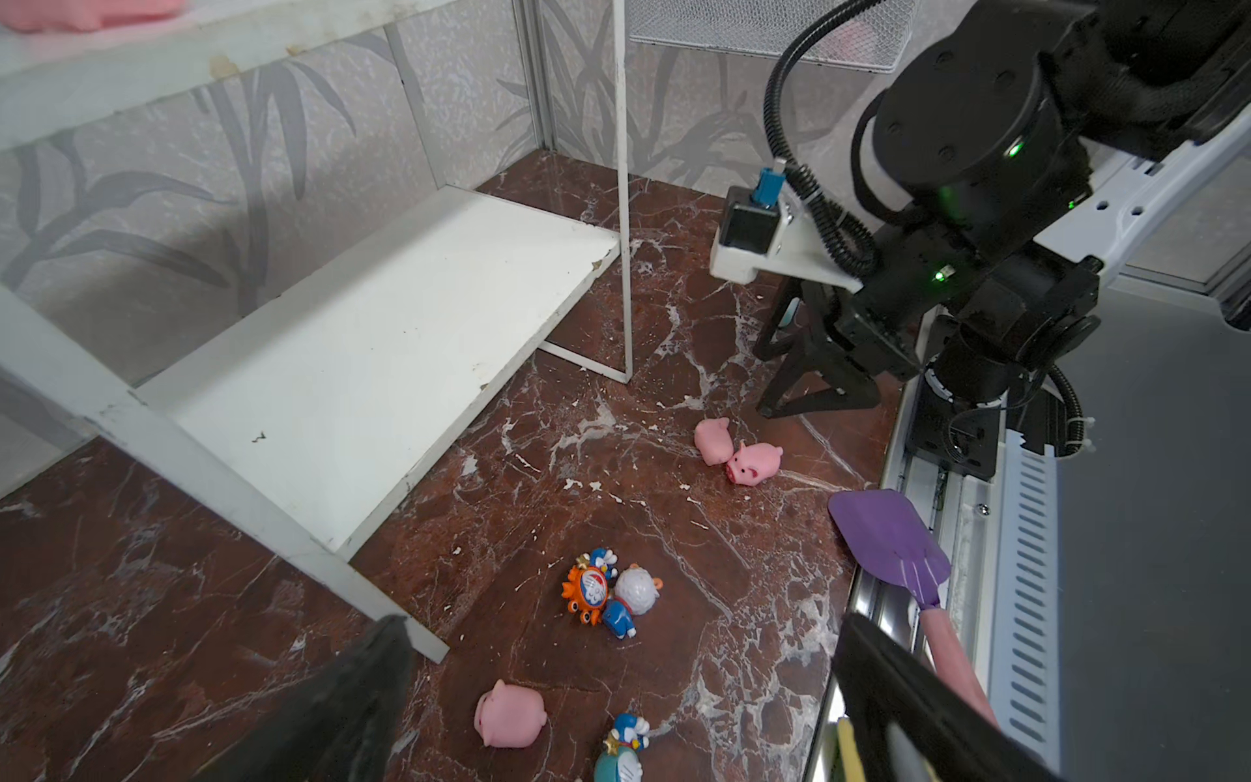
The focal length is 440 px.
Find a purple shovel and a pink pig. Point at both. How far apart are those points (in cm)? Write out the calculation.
Purple shovel: at (883, 530), depth ≈ 34.6 cm
Pink pig: at (753, 465), depth ≈ 38.3 cm
Difference in the image plane ≈ 10.1 cm
Depth difference = 38.3 - 34.6 = 3.7 cm
Total distance = √(difference in the image plane² + depth difference²) = √(10.1² + 3.7²) = 10.8 cm
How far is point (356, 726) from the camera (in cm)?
7.8
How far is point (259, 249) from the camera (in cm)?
56.2
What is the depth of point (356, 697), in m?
0.076
